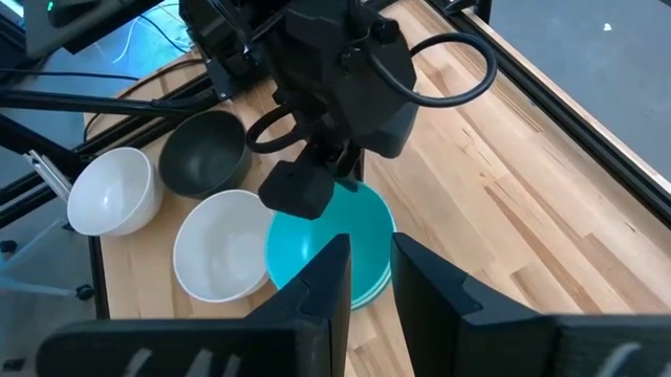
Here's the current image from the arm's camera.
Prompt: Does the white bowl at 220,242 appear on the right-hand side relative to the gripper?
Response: Nope

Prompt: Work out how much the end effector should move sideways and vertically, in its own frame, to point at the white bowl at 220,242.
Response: It's 19.2 centimeters to the left and 19.7 centimeters down in the gripper's frame.

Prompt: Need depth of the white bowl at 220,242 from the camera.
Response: 50.8 centimeters or so.

